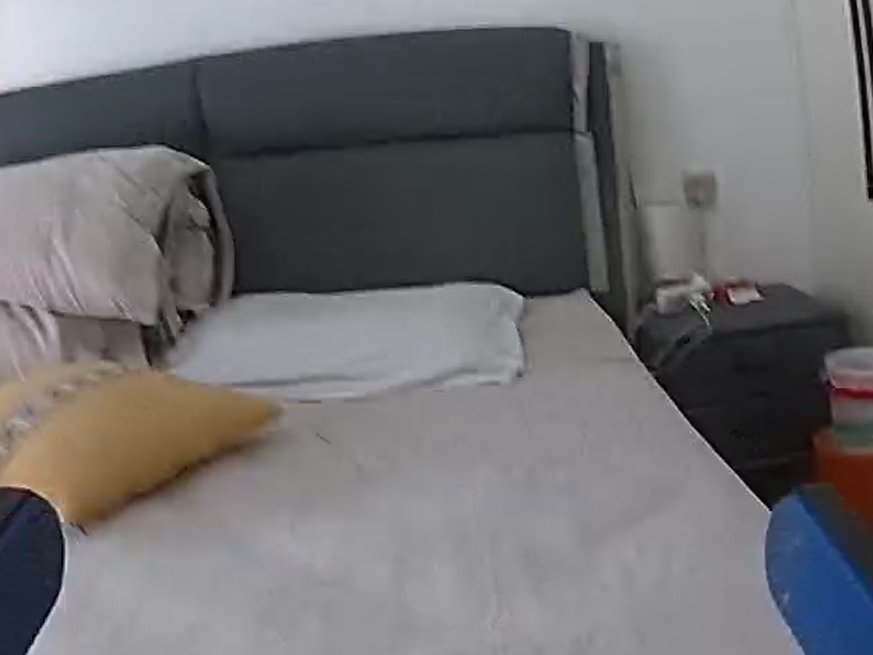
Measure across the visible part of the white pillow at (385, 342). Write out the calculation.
Real size ≈ 68.2 cm
Edge pixels: (167, 354), (522, 336)
Apparent size = √((522 − 167)² + (354 − 336)²) = 355 px
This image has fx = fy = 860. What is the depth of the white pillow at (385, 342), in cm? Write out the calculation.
Distance from the camera = focal length × real size / apparent size = 860 × 68.2 / 355 = 165.2 cm
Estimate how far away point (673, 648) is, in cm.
58.7
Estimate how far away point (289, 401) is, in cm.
141.8
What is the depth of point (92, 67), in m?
2.114
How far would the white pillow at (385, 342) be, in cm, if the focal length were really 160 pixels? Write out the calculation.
Distance from the camera = focal length × real size / apparent size = 160 × 68.2 / 355 = 30.7 cm
